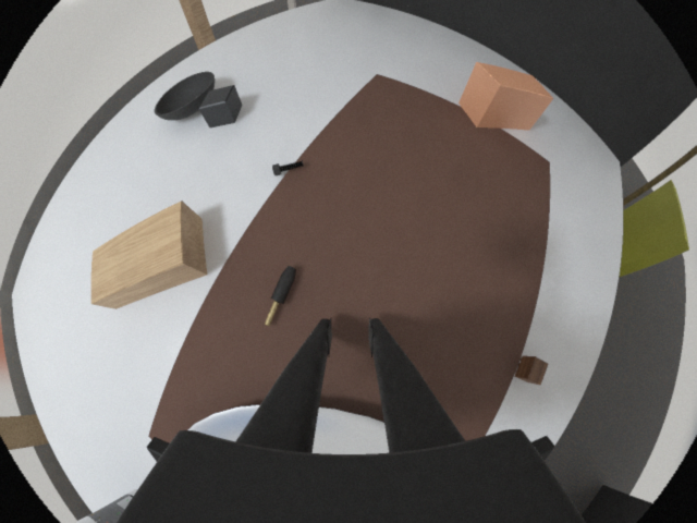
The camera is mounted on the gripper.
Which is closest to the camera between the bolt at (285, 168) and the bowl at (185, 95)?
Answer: The bolt
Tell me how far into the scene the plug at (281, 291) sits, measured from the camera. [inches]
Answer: About 6.1 inches
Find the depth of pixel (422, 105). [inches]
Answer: About 8.8 inches
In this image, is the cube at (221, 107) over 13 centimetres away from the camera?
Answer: Yes
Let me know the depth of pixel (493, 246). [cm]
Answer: About 17.8 centimetres
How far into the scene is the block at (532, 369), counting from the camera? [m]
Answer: About 0.132 metres
